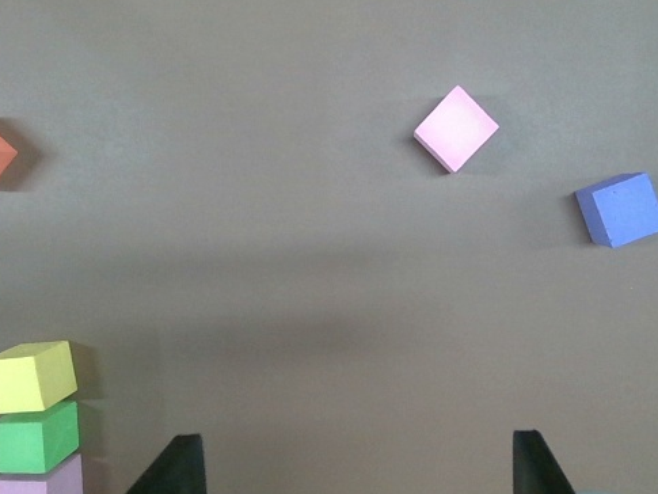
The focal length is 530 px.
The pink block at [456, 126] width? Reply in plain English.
I'd put it at 7 cm.
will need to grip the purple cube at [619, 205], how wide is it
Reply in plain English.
Maybe 7 cm.
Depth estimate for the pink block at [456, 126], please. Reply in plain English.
I'd say 52 cm.
